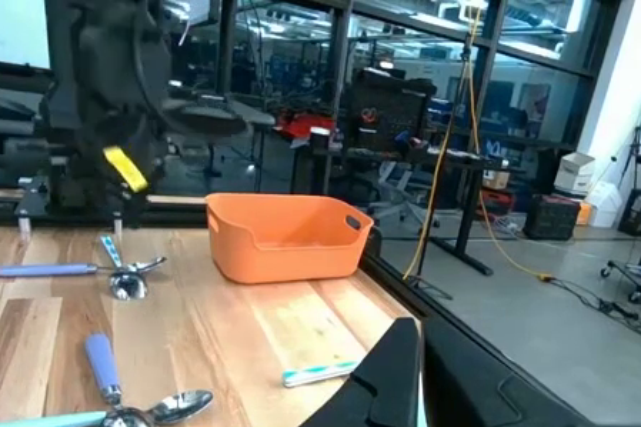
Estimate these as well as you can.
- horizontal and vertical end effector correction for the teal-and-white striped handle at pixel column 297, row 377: left 7.8cm; down 17.8cm
